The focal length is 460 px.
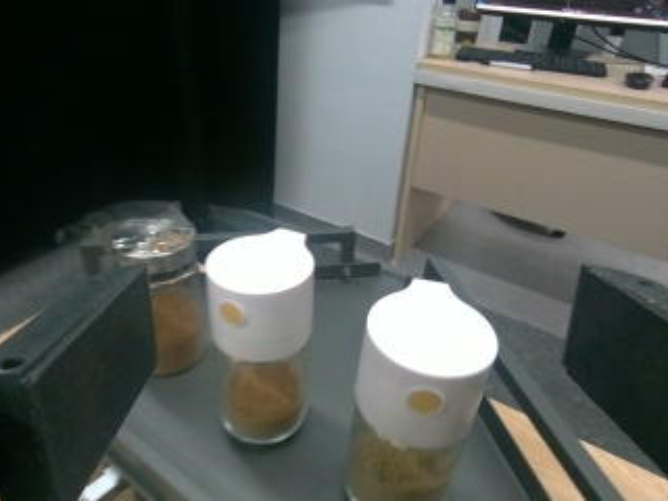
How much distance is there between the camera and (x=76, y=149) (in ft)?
5.078

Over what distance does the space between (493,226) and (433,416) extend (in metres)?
2.155

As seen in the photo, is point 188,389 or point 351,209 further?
point 351,209

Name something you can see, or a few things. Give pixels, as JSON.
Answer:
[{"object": "white-capped glass spice jar", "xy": [420, 389]}]

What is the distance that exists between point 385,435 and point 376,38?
164.3 centimetres

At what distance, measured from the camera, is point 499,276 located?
1.852 m

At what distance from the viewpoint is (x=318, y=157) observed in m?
1.981

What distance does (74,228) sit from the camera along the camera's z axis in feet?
5.883

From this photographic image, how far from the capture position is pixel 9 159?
137.7 cm

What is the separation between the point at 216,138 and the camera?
1.685 metres

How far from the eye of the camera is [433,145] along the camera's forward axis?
1668mm

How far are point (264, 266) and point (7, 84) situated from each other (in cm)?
150.5

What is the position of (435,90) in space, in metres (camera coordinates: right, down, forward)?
(0.349, -0.552, 1.580)

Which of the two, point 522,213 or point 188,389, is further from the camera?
point 522,213

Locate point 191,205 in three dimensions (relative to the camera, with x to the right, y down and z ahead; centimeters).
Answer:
(-53.3, -16.7, 167.6)

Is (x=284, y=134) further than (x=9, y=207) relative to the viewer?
Yes

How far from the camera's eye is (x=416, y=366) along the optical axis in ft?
0.624

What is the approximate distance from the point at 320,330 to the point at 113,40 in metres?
1.586
